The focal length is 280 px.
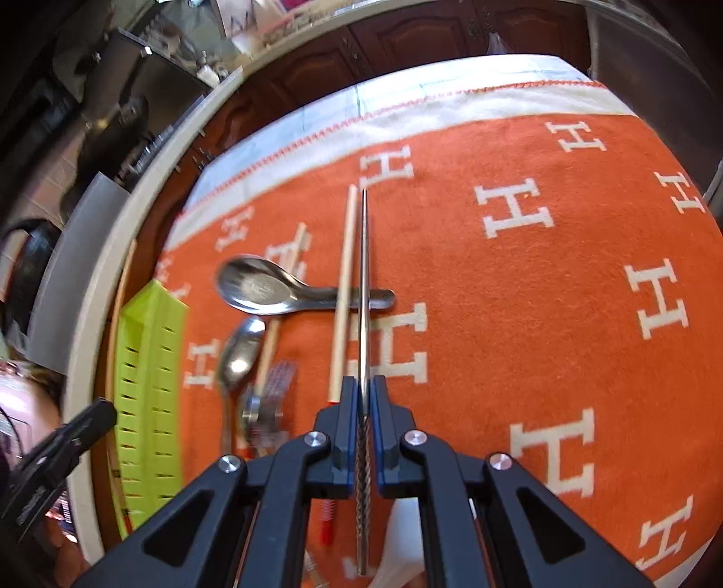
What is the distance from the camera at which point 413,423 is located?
0.295ft

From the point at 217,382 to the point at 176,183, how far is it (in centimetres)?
47.2

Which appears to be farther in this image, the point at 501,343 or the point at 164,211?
the point at 164,211

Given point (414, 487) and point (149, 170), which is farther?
point (149, 170)

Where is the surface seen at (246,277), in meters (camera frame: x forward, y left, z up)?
(0.182, 0.081, 0.024)

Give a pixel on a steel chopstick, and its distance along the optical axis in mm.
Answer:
(364, 290), 152 mm

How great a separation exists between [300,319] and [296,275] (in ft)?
0.121

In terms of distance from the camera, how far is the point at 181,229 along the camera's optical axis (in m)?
0.351

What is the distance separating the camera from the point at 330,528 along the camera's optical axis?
120 mm

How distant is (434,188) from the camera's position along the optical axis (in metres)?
0.178

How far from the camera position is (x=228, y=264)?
173mm

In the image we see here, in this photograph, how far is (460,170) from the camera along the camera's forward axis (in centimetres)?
17.4

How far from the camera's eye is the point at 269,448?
0.157 metres

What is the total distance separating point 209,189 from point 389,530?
480 millimetres

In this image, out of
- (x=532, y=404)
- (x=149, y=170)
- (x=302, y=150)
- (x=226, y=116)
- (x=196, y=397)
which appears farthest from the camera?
(x=226, y=116)

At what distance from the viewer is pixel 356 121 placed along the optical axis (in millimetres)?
255

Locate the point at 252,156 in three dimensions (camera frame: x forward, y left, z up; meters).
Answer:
(0.345, 0.165, 0.234)

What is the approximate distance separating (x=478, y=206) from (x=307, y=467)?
6.70 inches
